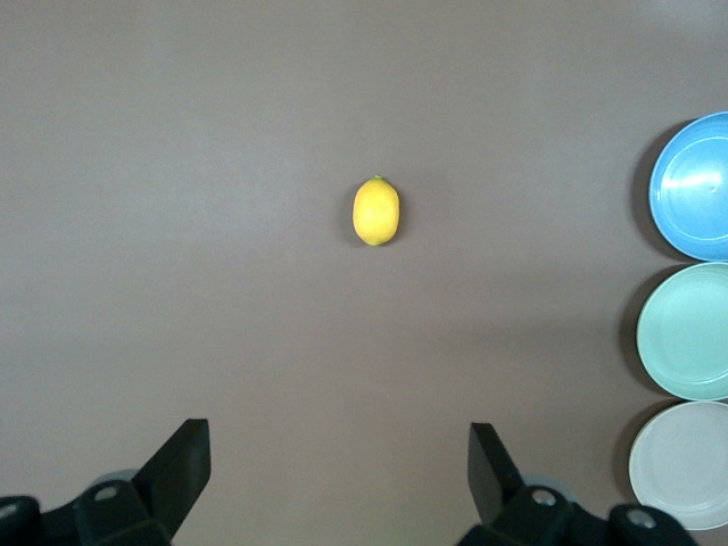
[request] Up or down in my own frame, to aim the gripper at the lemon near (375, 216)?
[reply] Up.
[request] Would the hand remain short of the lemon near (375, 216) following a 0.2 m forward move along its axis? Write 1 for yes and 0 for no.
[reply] 1
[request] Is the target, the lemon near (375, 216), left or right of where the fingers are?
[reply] Right.
